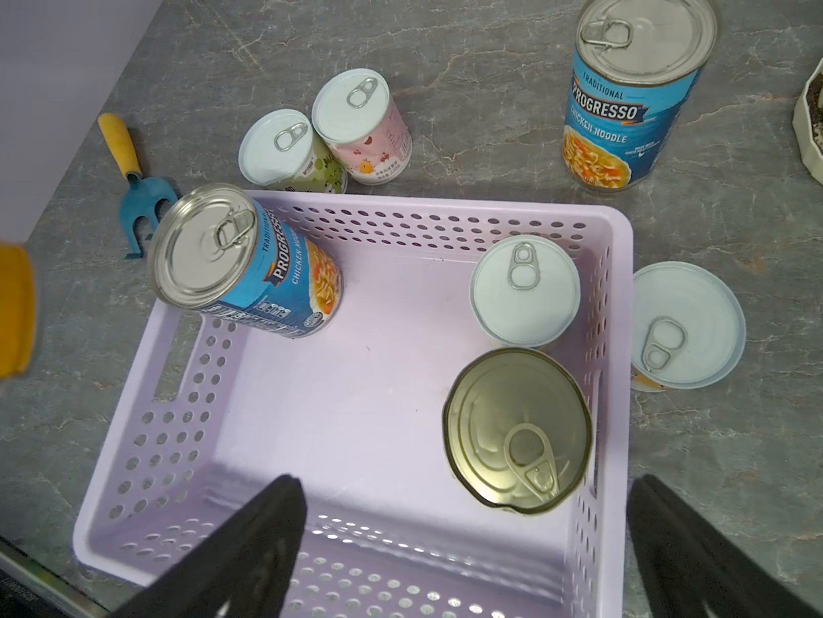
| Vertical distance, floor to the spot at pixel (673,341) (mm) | 59 |
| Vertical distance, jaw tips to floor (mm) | 187 |
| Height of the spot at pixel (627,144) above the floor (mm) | 60 |
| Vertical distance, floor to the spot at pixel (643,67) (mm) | 109 |
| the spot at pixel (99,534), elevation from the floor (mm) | 75 |
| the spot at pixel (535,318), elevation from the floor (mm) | 65 |
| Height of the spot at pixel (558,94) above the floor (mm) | 0 |
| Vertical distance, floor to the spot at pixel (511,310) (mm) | 65 |
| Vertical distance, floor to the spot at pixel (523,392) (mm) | 106 |
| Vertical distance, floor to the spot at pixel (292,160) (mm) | 61 |
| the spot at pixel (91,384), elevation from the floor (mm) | 0 |
